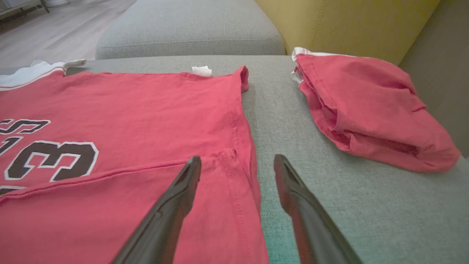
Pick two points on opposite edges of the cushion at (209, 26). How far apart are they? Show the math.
Physical size: about 48.5 cm
Endpoints: (107, 30), (273, 25)
Size in the image = sqrt((273 - 107)^2 + (30 - 25)^2) = 166 px
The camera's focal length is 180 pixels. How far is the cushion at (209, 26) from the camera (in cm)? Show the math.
Distance = focal length * physical size / size in the image = 180 * 48.5 / 166 = 52.6 cm
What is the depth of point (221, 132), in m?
0.178
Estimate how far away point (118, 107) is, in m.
0.204
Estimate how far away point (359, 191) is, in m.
0.153
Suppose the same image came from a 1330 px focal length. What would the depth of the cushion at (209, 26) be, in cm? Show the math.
Distance = focal length * physical size / size in the image = 1330 * 48.5 / 166 = 388.6 cm
